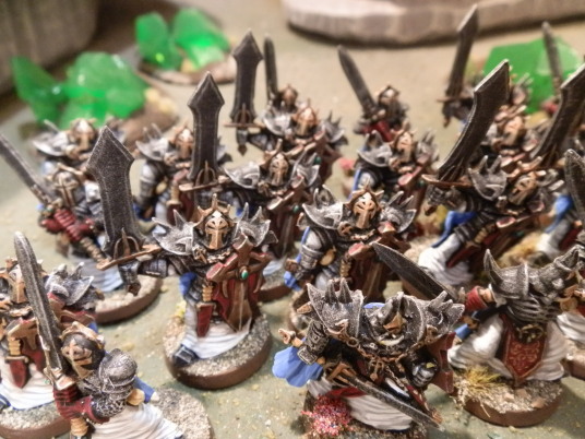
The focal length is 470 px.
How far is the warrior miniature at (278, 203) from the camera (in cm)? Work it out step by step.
Opposite edges: (226, 169), (289, 252)
Real span ≈ 3.1 cm
Span in the image = √((289 − 226)² + (252 − 169)²) = 104 px
Distance from the camera = focal length × real span ÷ span in the image = 470 × 3.1 ÷ 104 = 14.0 cm
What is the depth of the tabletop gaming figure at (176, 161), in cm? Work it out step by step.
Opposite edges: (138, 155), (230, 155)
Real span ≈ 3.1 cm
Span in the image = 230 − 138 = 92 px
Distance from the camera = focal length × real span ÷ span in the image = 470 × 3.1 ÷ 92 = 15.8 cm
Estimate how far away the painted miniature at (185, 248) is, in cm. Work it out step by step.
Opposite edges: (107, 126), (205, 389)
Real span ≈ 6.7 cm
Span in the image = √((205 − 107)² + (389 − 126)²) = 281 px
Distance from the camera = focal length × real span ÷ span in the image = 470 × 6.7 ÷ 281 = 11.2 cm
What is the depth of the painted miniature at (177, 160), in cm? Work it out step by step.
Opposite edges: (147, 127), (146, 221)
Real span ≈ 3.2 cm
Span in the image = √((147 − 146)² + (221 − 127)²) = 94 px
Distance from the camera = focal length × real span ÷ span in the image = 470 × 3.2 ÷ 94 = 16.0 cm
